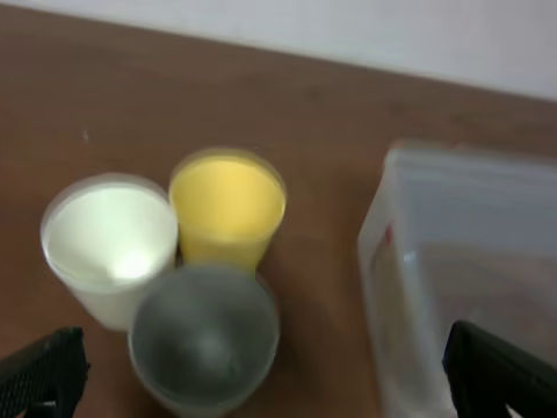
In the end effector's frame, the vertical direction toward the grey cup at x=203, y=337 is down.
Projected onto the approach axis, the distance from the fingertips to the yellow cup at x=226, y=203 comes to 8.0 inches.
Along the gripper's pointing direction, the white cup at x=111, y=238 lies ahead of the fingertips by 6.4 inches.
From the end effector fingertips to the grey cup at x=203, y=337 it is 7.5 inches.
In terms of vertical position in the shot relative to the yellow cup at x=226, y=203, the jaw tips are further down.
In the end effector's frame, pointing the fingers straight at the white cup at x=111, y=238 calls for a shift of 4.1 inches to the left and 2.6 inches down.
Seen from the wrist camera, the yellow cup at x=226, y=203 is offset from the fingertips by 1.0 inches to the left.
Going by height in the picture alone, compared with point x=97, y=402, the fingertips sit higher.
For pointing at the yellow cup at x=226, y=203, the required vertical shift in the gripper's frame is down.
